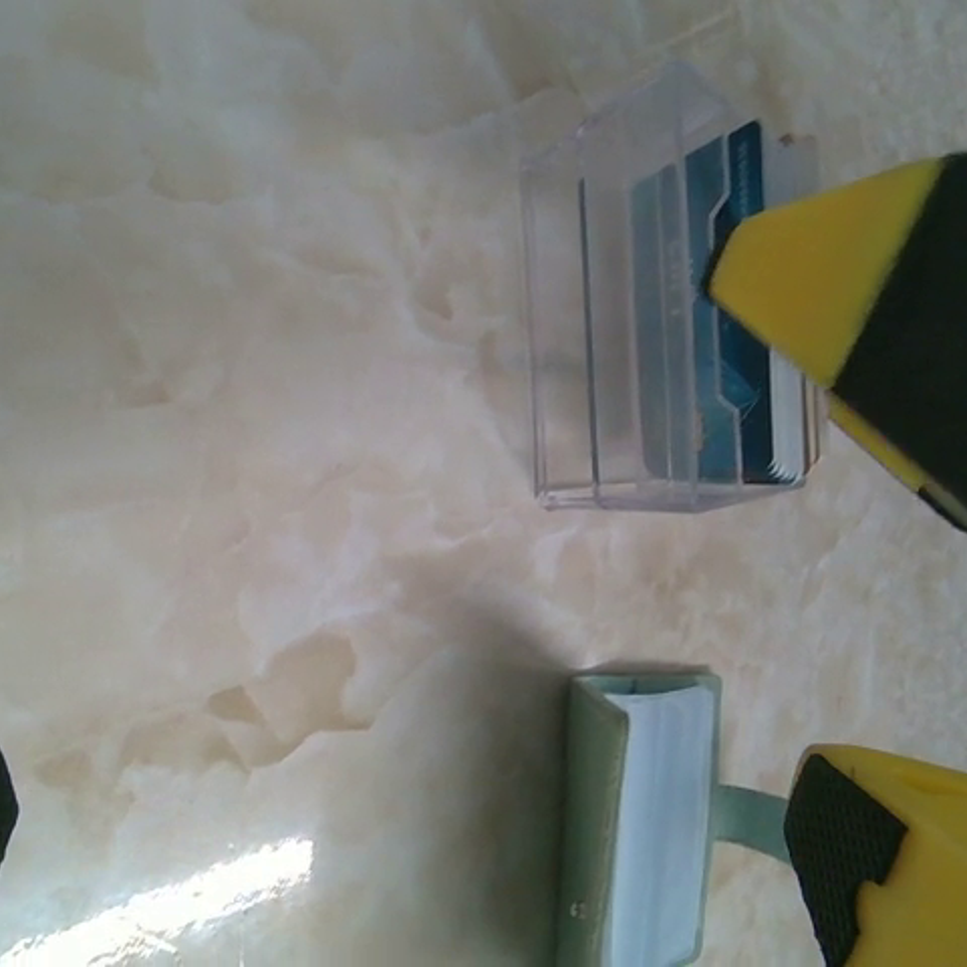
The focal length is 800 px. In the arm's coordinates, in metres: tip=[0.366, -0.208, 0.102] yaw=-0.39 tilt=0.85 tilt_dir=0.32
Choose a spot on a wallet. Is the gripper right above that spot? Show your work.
Wallet: at (645, 806)
Spot straight below the gripper: (113, 676)
Gap right in the picture ≈ 0.168 m
Gap up in the picture ≈ -0.057 m
Picture right, in the arm's axes = (cos(yaw), sin(yaw)) = (cos(-0.39), sin(-0.39)) = (0.925, -0.380)
Picture up, in the arm's axes = (-sin(yaw), cos(yaw)) = (0.380, 0.925)
Move = gap right * picture right + gap up * picture up = 0.168 * (0.925, -0.380) + (-0.057) * (0.380, 0.925) = (0.134, -0.117) m
Target = tip + move = (0.366, -0.208) + (0.134, -0.117) = (0.500, -0.325) m
Length of the move = sqrt(0.134^2 + (-0.117)^2) = 0.178 m
Lined up (within 0.02 m)? 0.178 >= 0.02, so no
